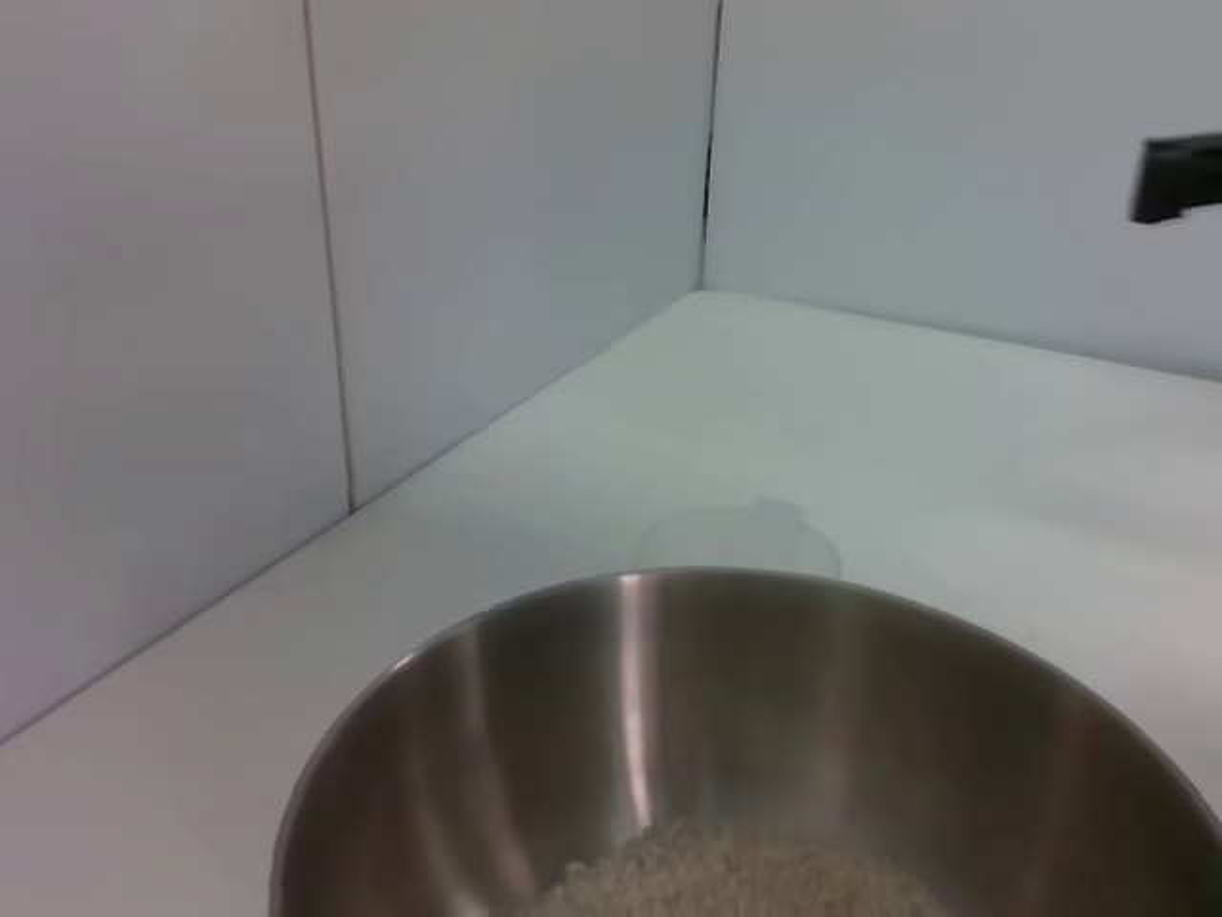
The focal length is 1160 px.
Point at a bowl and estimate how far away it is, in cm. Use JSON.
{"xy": [596, 711], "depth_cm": 37.2}
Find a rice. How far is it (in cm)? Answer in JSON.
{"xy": [680, 870], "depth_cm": 36.7}
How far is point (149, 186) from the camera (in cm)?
42.1
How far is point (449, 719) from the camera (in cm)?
33.7
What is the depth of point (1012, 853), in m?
0.336
